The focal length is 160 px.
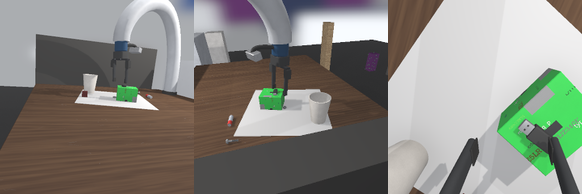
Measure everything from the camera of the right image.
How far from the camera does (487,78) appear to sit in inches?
8.72

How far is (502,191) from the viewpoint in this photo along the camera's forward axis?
0.26 m

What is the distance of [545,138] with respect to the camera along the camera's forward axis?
154 mm

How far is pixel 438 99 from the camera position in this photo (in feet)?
0.79

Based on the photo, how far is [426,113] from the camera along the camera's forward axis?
24.9cm

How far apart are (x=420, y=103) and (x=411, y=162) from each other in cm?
7.4

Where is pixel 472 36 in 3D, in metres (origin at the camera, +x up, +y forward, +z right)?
(0.077, 0.213, -0.014)

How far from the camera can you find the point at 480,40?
21.2 centimetres

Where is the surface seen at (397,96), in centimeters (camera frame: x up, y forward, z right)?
(0.2, 25.0, -11.4)

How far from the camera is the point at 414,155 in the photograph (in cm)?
23.6

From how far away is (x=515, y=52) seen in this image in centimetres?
20.7

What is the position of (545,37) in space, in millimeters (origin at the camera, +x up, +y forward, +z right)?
(76, 195, 77)

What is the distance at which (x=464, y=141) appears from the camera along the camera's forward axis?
0.817ft
